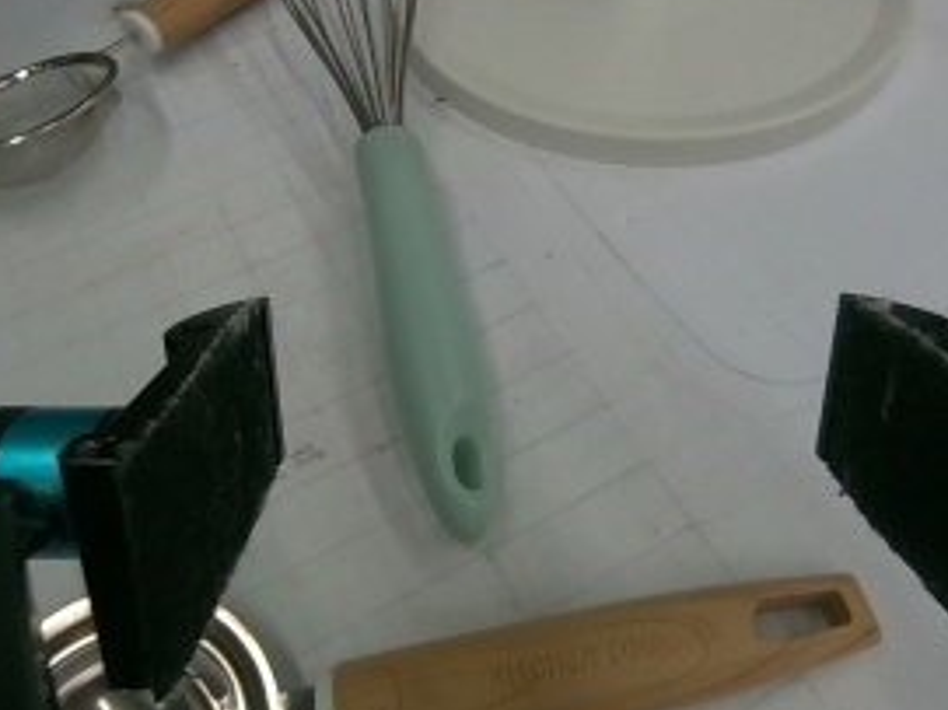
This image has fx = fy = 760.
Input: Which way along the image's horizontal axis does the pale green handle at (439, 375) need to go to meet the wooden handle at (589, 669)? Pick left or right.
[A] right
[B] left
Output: A
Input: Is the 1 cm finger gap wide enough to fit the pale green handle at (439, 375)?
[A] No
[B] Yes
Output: A
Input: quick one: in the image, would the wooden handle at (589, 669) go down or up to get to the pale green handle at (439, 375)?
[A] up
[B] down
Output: A
